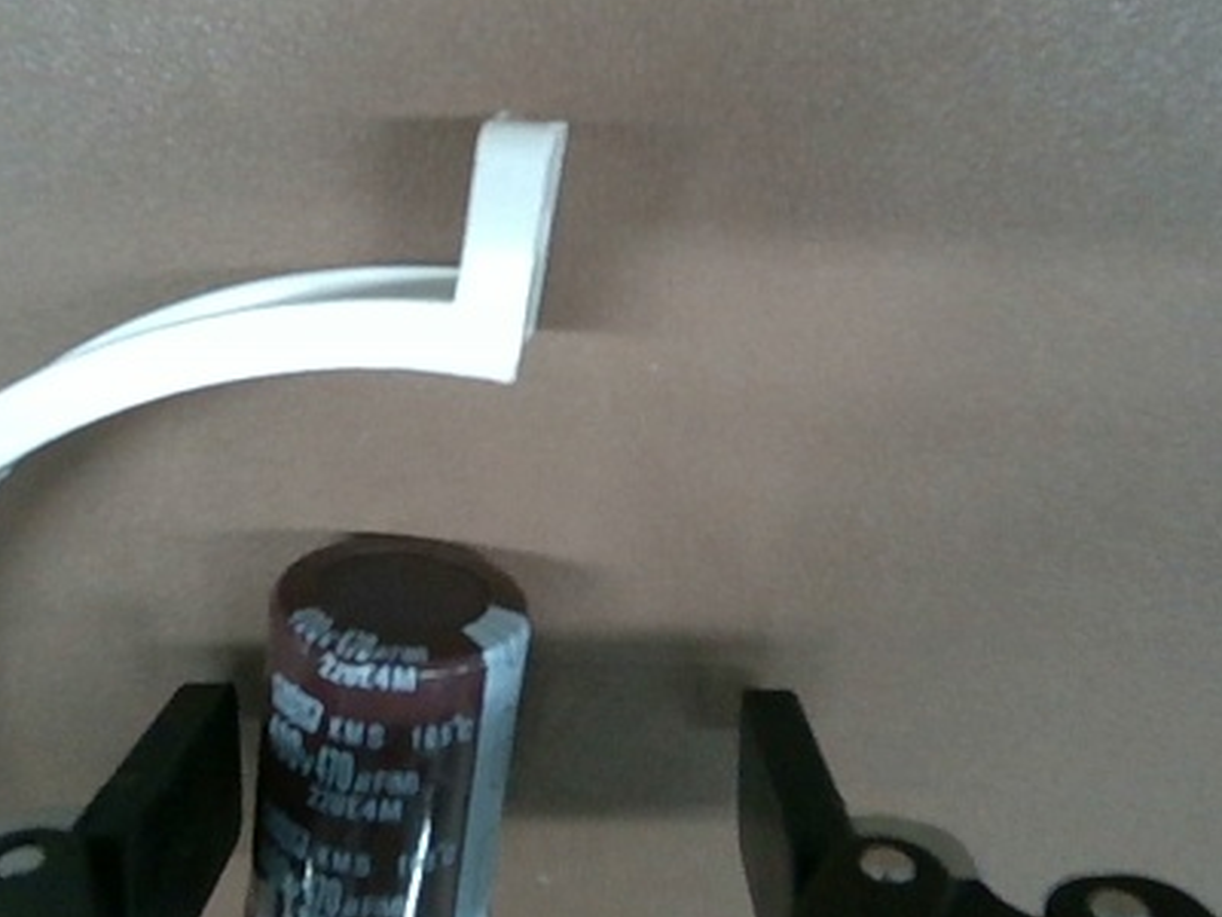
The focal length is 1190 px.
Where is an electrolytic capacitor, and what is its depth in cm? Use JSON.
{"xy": [383, 765], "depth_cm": 12.7}
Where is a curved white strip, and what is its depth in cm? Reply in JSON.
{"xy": [123, 395], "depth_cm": 12.1}
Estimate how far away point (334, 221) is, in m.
0.140
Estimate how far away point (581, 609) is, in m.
0.153
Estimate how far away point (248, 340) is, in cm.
11.9
